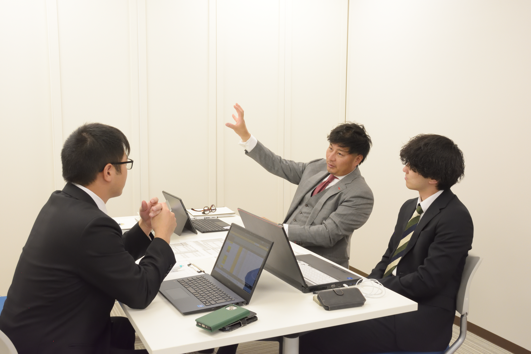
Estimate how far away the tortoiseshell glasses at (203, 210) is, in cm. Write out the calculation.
Edge pixels: (190, 209), (214, 205)
Actual size: about 14.8 cm
Size in the image = sqrt((214 - 190)^2 + (209 - 205)^2) = 24 px
Focal length: about 530 px
Depth = focal length * actual size / size in the image = 530 * 14.8 / 24 = 326.8 cm
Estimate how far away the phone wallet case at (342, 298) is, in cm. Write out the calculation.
Edge pixels: (316, 301), (363, 295)
Actual size: about 15.6 cm
Size in the image = sqrt((363 - 316)^2 + (301 - 295)^2) = 47 px
Depth = focal length * actual size / size in the image = 530 * 15.6 / 47 = 175.9 cm
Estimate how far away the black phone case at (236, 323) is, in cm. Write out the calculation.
Edge pixels: (218, 329), (256, 313)
Actual size: about 12.2 cm
Size in the image = sqrt((256 - 218)^2 + (329 - 313)^2) = 41 px
Depth = focal length * actual size / size in the image = 530 * 12.2 / 41 = 157.7 cm
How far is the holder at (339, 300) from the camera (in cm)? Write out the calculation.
Edge pixels: (316, 301), (363, 295)
Actual size: about 15.7 cm
Size in the image = sqrt((363 - 316)^2 + (301 - 295)^2) = 47 px
Depth = focal length * actual size / size in the image = 530 * 15.7 / 47 = 177.0 cm
